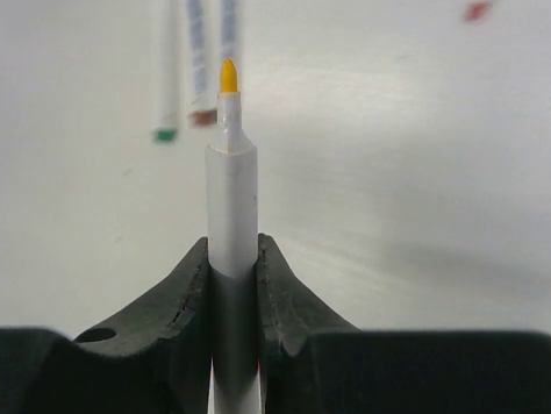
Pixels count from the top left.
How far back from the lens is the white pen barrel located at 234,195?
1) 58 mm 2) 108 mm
2
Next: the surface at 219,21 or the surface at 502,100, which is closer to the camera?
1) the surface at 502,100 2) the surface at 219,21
1
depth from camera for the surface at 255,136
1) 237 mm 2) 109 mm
1
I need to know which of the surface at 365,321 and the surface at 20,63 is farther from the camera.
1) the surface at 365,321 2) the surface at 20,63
2
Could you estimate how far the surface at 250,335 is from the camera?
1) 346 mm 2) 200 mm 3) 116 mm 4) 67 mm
3
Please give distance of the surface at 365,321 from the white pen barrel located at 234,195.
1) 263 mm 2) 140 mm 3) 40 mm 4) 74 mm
2
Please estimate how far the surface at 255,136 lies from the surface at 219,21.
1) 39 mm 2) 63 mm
2
